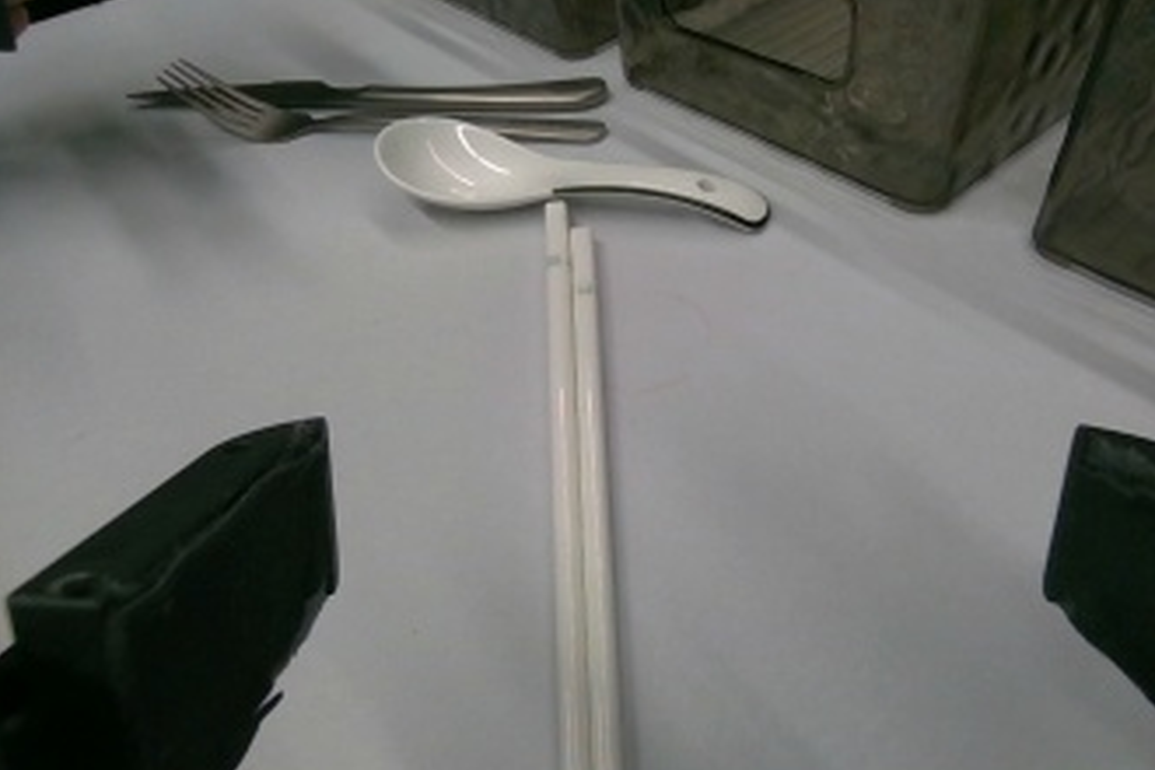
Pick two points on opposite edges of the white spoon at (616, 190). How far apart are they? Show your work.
True span ≈ 13.4 cm
Opposite edges: (374, 150), (768, 216)
Apparent span = √((768 - 374)² + (216 - 150)²) = 399 px
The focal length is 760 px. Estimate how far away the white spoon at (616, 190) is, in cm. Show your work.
Distance from the camera = focal length · true span / apparent span = 760 · 13.4 / 399 = 25.5 cm
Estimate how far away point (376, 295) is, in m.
0.242
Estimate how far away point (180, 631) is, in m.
0.060
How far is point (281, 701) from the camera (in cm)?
15.6
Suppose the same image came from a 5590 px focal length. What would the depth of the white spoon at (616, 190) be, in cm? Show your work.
Distance from the camera = focal length · true span / apparent span = 5590 · 13.4 / 399 = 187.7 cm
